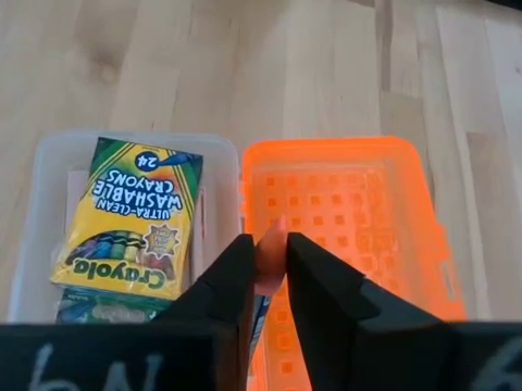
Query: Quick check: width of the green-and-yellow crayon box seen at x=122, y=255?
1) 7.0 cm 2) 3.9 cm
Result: 1)
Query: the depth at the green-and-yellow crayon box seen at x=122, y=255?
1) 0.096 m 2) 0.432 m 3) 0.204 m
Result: 3)
